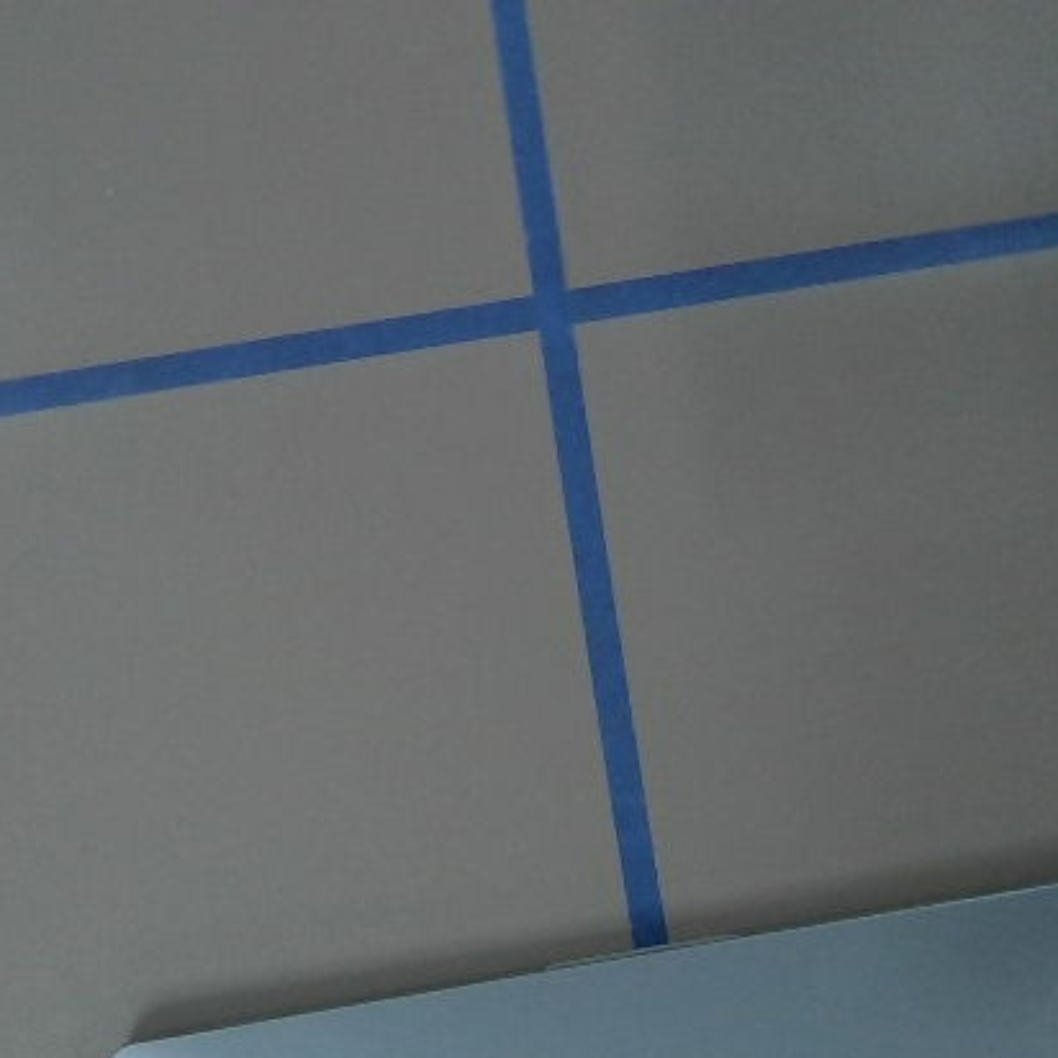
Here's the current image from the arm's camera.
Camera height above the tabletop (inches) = 13
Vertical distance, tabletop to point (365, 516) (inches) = 0
